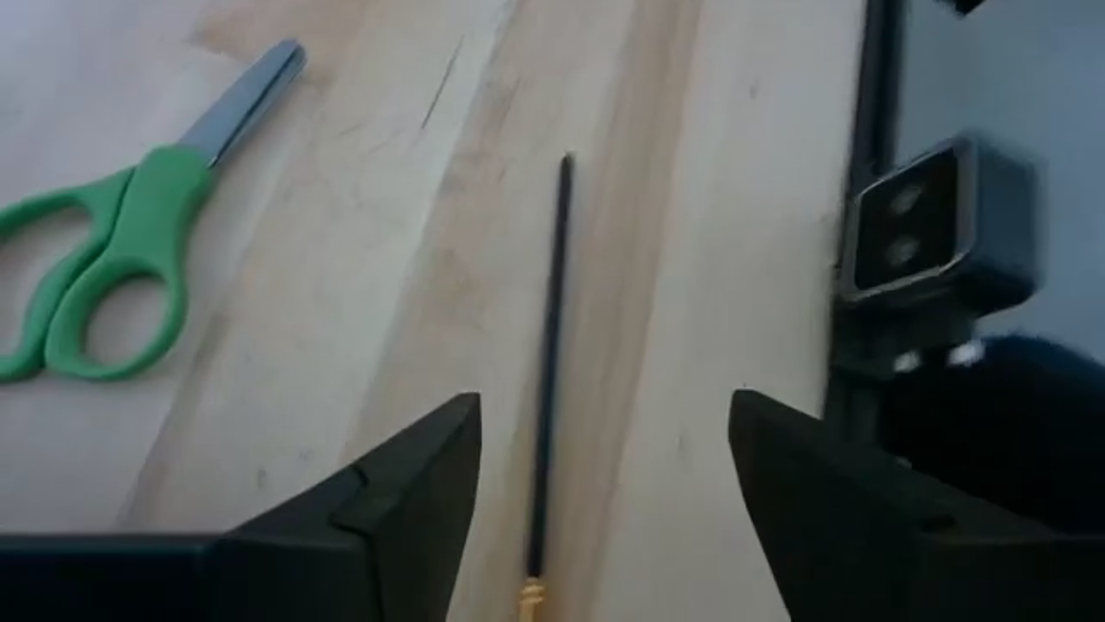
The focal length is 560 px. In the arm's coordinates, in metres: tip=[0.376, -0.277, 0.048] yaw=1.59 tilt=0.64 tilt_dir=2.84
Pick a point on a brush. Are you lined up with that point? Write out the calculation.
Brush: at (551, 374)
Spot straight below the gripper: (546, 431)
Error right in the picture ≈ 0.001 m
Error up in the picture ≈ 0.018 m
Picture right, in the arm's axes = (cos(yaw), sin(yaw)) = (cos(1.59), sin(1.59)) = (-0.019, 1.000)
Picture up, in the arm's axes = (-sin(yaw), cos(yaw)) = (-1.000, -0.019)
Move = error right × picture right + error up × picture up = 0.001 × (-0.019, 1.000) + 0.018 × (-1.000, -0.019) = (-0.018, 0.001) m
New position = tip + move = (0.376, -0.277) + (-0.018, 0.001) = (0.358, -0.276) m
Length of the move = √((-0.018)² + 0.001²) = 0.018 m
Lined up (within 0.02 m)? 0.018 < 0.02, so yes
